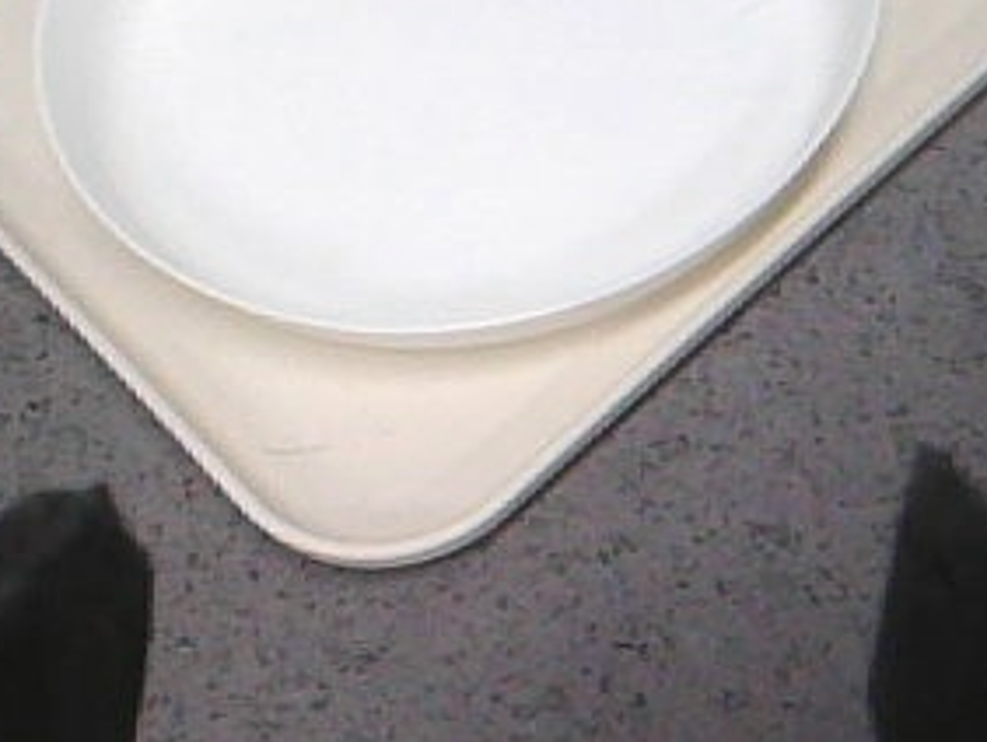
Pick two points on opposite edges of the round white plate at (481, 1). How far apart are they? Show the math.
Physical size: about 18.1 cm
Edge pixels: (40, 22), (876, 22)
Apparent size = 876 - 40 = 836 px
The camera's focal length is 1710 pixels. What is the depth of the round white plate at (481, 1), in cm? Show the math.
Depth = focal length * physical size / apparent size = 1710 * 18.1 / 836 = 37.0 cm
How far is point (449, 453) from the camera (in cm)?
32.5
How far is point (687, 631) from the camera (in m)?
0.301
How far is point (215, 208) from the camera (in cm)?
36.0
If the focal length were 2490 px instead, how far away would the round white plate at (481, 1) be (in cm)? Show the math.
Depth = focal length * physical size / apparent size = 2490 * 18.1 / 836 = 53.9 cm
